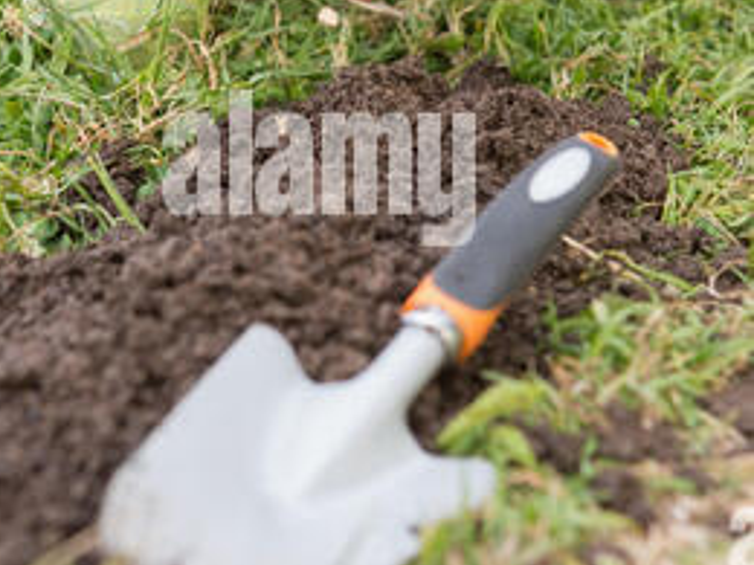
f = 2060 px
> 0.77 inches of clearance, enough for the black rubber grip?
no
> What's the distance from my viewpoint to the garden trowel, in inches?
31.0 inches
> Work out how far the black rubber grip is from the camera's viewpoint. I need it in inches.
32.8 inches
